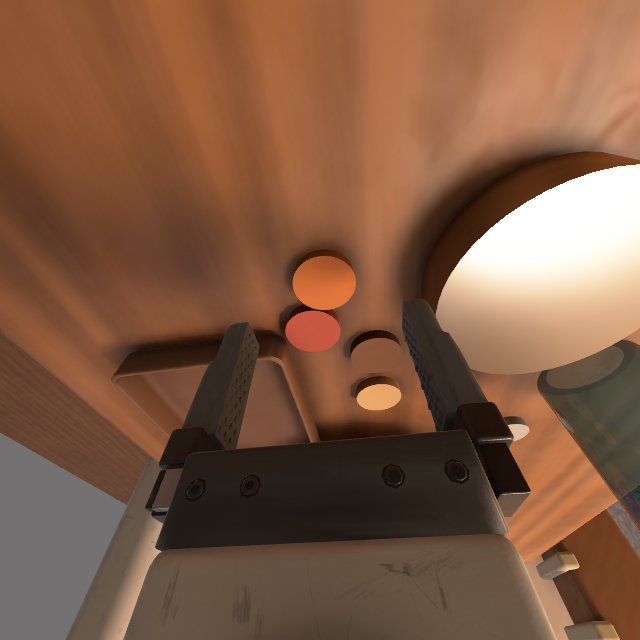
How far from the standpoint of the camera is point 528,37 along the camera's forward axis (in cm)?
10.2

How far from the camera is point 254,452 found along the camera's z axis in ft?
0.224

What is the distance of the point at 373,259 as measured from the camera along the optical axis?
0.519 ft

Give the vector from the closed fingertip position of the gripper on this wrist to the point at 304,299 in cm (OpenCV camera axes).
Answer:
(-1.2, -1.4, 3.6)

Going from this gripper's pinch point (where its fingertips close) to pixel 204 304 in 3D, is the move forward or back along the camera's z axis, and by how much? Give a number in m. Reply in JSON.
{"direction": "forward", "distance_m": 0.048}

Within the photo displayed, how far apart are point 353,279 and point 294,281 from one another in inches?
1.31

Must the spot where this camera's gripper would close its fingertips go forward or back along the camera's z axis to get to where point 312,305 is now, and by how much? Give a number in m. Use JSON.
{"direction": "forward", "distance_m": 0.038}

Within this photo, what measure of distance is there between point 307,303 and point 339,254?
35 mm

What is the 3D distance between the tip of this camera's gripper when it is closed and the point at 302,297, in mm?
40

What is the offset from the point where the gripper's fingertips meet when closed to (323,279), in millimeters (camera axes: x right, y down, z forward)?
(-1, -25, 27)

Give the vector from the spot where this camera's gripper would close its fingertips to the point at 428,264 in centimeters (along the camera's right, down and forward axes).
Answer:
(5.8, -3.3, 2.6)

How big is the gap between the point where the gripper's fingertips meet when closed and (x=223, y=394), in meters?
0.055

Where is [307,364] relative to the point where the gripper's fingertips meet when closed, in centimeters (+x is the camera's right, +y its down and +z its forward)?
(-1.3, 3.2, 8.4)

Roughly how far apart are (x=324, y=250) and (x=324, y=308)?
3.6 centimetres

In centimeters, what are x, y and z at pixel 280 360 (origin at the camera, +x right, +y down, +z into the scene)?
(-2.5, 2.5, 17.6)

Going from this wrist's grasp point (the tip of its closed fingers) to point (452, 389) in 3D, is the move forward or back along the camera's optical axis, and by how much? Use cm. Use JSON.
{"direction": "back", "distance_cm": 4.7}

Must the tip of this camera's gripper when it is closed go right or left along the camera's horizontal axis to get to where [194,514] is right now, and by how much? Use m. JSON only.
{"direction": "left", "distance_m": 0.030}

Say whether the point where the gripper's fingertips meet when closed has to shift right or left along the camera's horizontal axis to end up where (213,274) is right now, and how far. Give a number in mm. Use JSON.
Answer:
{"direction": "left", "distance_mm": 65}

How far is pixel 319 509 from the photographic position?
0.057 meters

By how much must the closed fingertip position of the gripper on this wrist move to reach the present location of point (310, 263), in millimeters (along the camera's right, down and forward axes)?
(-8, -33, 20)
